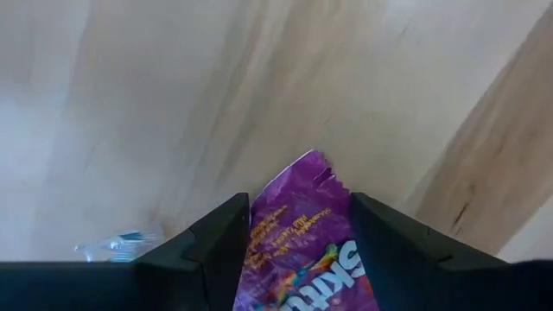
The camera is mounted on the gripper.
Q: lateral offset of the magenta-purple packet at pixel x=297, y=242 from the end effector's fingertips. Report lengths in m. Digits only. Count right as positive.
=> -0.003
depth of the magenta-purple packet at pixel x=297, y=242
Report lengths in m. Digits only.
=> 0.106
